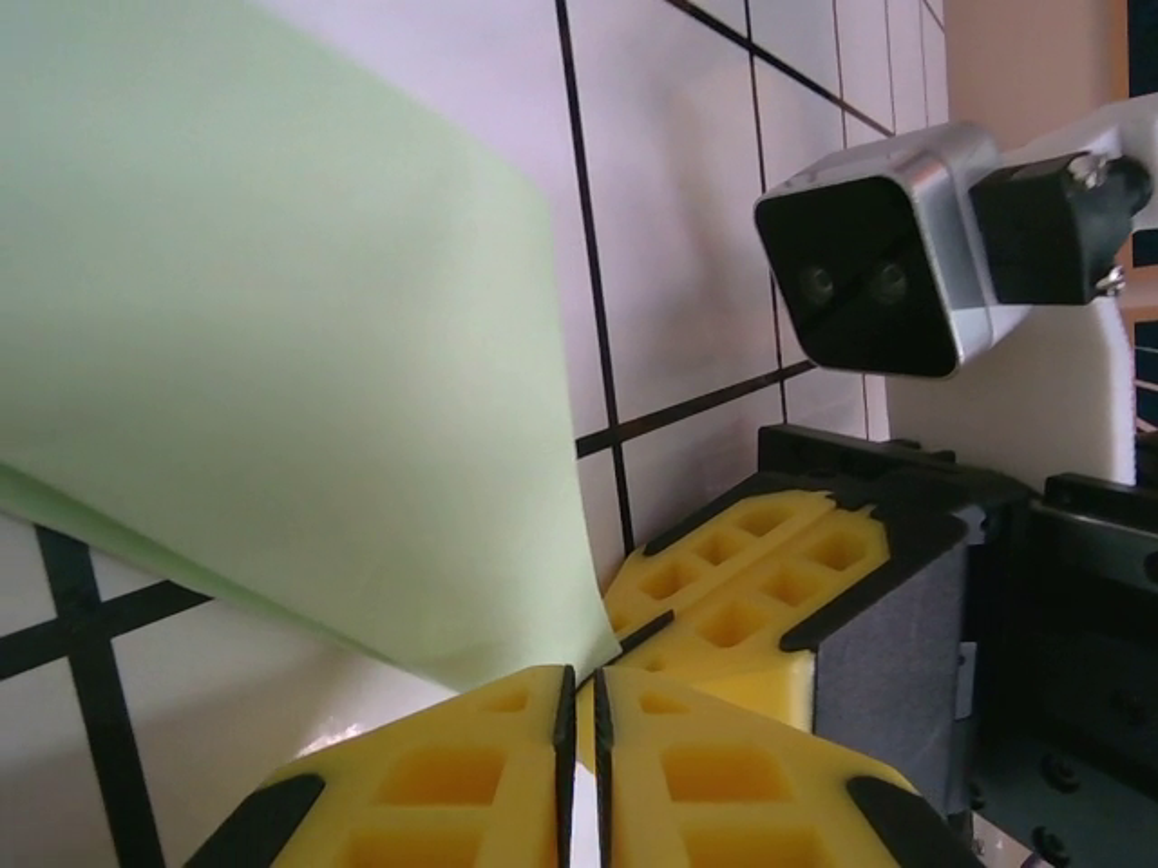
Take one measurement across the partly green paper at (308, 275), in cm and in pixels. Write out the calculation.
Real size ~ 7.6 cm
Endpoints: (308, 40), (308, 622)
Size in the image = 622 - 40 = 582 px
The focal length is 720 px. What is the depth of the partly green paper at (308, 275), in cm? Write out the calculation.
Depth = focal length * real size / size in the image = 720 * 7.6 / 582 = 9.4 cm
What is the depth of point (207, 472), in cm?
8.2
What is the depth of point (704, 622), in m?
0.123
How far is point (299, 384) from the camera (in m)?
0.091
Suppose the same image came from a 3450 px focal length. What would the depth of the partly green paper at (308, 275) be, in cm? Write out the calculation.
Depth = focal length * real size / size in the image = 3450 * 7.6 / 582 = 45.1 cm
